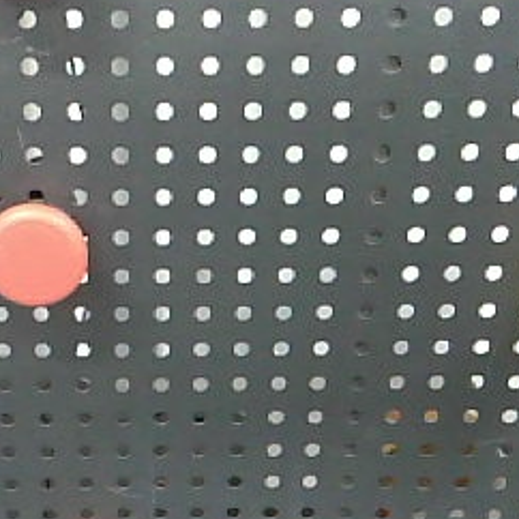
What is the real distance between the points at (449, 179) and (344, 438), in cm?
11.3
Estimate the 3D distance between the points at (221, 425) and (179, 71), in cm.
14.4
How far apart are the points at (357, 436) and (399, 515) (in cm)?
4.5
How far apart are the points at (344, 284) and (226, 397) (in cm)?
6.6
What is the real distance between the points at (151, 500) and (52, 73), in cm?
18.2
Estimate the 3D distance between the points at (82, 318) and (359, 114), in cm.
12.8
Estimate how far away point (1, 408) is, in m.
0.43
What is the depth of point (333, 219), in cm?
39.2
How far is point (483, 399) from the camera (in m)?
0.43
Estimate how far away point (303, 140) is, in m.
0.38
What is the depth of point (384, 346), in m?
0.42
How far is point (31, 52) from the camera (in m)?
0.37
